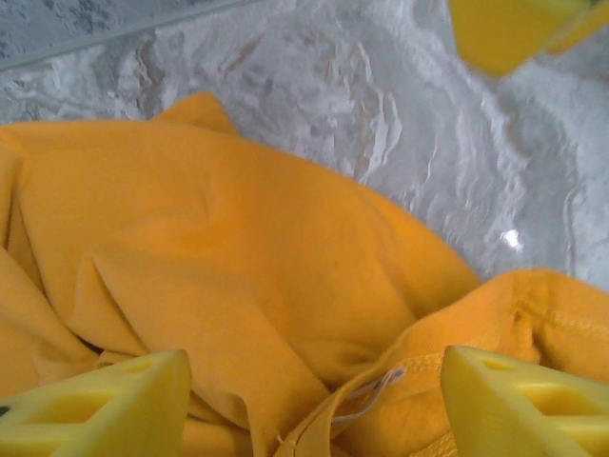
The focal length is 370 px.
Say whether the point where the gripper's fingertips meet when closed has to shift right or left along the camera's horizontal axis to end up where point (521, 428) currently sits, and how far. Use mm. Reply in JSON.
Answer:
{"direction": "right", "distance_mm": 33}

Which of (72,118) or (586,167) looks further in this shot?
(72,118)

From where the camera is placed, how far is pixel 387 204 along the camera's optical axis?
0.197 m

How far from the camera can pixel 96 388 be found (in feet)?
0.233

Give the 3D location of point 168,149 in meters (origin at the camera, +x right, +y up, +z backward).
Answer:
(-0.086, 0.049, -0.229)

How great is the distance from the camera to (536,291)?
0.160 metres

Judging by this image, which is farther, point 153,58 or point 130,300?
point 153,58

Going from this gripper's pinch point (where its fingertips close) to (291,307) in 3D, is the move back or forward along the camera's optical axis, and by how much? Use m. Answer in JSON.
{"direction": "forward", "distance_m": 0.093}

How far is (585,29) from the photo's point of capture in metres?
0.132

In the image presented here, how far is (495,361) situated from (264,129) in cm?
22.2

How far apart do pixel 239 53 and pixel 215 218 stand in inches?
6.14

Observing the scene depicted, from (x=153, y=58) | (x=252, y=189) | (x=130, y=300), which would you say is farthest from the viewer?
(x=153, y=58)

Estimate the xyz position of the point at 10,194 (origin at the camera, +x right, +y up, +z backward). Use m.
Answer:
(-0.188, 0.022, -0.233)

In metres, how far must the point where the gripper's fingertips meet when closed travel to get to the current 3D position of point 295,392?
0.067

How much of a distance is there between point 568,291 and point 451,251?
0.168 ft

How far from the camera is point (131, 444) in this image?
66mm

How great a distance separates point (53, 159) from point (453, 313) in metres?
0.253

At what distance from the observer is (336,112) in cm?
26.2

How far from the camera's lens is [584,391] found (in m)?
0.067

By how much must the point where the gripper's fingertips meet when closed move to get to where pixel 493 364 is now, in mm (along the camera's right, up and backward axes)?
(38, 6, 14)

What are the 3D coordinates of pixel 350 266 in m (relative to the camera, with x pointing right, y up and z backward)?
(0.020, -0.018, -0.180)

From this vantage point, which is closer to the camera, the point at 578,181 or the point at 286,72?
the point at 578,181

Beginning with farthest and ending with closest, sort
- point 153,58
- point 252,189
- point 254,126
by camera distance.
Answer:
point 153,58 → point 254,126 → point 252,189

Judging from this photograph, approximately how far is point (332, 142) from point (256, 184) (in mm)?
68

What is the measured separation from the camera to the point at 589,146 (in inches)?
9.01

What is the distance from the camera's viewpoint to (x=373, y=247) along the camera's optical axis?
181 mm

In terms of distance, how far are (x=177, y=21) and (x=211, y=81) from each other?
0.081 meters
